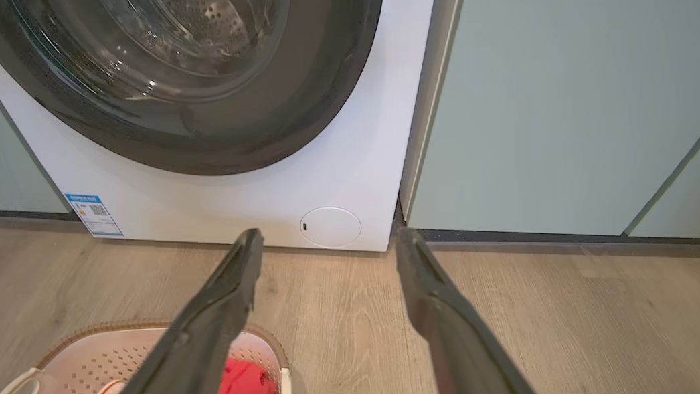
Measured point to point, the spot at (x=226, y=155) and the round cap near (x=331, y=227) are 0.241 metres apart.
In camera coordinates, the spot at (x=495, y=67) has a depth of 0.435 metres.
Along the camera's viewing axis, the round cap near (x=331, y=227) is 0.614 metres out.
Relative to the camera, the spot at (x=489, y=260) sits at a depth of 0.708 metres.
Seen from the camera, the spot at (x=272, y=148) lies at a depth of 0.444 metres.
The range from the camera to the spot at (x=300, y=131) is 0.428 metres.
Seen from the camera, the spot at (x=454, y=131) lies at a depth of 0.498 metres.
